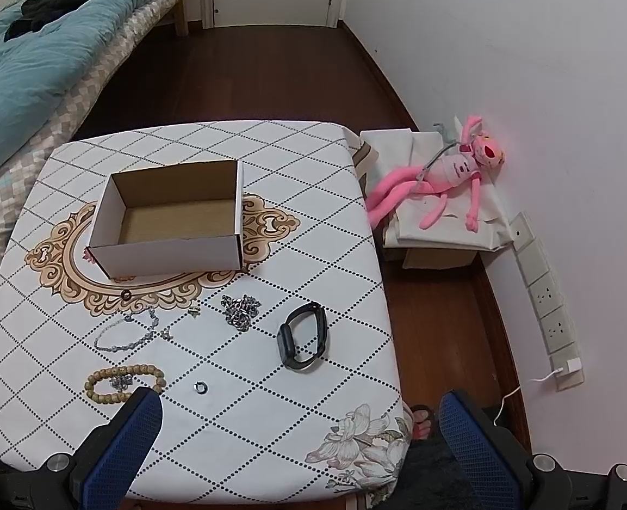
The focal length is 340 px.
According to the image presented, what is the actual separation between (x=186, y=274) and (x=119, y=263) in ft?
0.280

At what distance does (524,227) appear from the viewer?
0.727 meters

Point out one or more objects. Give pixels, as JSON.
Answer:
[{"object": "bracelet", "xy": [124, 381]}]

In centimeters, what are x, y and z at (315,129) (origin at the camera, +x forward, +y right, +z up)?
(56.8, 0.4, 22.2)

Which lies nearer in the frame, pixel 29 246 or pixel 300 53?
pixel 29 246

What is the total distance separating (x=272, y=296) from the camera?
38.7 centimetres

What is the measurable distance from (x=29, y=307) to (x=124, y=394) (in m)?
0.203

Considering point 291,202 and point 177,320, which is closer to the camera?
point 177,320

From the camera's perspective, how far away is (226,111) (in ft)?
4.286

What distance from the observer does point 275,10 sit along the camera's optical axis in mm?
1866

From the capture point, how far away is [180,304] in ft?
1.202

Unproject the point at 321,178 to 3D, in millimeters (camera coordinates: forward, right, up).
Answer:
(501, 13, 116)

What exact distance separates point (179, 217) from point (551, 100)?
0.803 m

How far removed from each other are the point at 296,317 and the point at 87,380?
0.258 meters

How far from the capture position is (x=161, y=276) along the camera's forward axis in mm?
383

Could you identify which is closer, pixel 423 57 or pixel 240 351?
pixel 240 351

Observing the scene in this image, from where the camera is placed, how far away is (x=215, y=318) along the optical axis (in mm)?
363

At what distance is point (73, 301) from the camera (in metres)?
0.347
